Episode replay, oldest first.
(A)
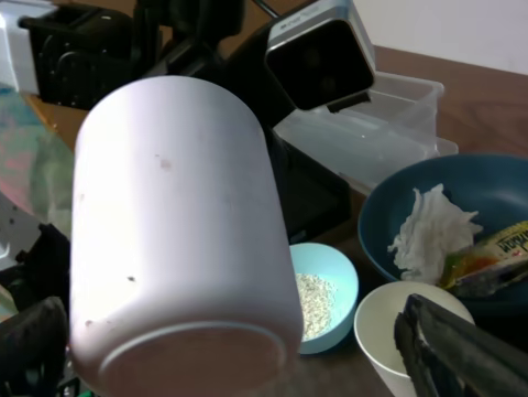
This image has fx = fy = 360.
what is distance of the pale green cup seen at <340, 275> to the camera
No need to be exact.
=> It's 378 millimetres away.
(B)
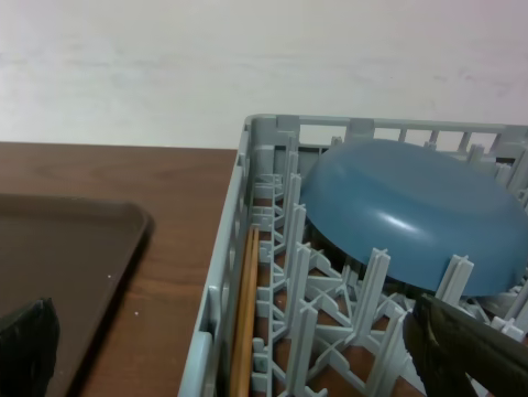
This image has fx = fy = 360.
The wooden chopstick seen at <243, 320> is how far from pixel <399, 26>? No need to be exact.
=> approx 468 millimetres
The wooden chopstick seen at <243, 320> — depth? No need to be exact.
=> About 272 millimetres.
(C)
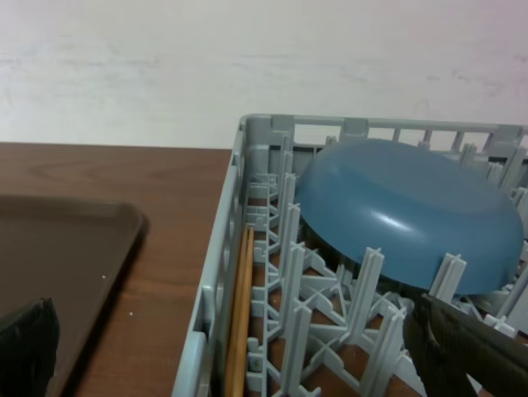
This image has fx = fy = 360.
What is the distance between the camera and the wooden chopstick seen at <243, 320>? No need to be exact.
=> It's 270 millimetres away.
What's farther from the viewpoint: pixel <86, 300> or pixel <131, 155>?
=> Pixel <131, 155> is further away.
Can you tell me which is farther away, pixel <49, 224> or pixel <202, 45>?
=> Pixel <202, 45> is further.
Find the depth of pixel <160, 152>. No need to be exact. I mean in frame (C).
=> Looks like 585 millimetres.
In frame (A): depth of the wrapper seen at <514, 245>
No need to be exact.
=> Around 353 millimetres.
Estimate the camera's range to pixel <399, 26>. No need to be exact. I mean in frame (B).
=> Depth: 523 millimetres.
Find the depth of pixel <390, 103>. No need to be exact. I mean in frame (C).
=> About 579 millimetres.
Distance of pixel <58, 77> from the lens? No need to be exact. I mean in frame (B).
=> The camera is 546 millimetres from pixel <58, 77>.
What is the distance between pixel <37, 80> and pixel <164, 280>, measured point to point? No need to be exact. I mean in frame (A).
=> The distance is about 230 millimetres.
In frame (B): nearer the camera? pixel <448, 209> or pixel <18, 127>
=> The closer one is pixel <448, 209>.
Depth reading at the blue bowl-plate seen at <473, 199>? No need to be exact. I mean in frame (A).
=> The depth is 423 millimetres.
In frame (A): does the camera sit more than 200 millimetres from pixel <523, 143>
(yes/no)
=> Yes
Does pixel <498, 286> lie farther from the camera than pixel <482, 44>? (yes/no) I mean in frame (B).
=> No
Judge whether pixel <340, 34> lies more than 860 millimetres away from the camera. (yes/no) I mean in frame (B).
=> No
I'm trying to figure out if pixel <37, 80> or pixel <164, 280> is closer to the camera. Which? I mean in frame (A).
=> Closer: pixel <164, 280>
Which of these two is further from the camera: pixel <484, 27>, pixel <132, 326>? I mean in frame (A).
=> Pixel <484, 27>, it's more distant.
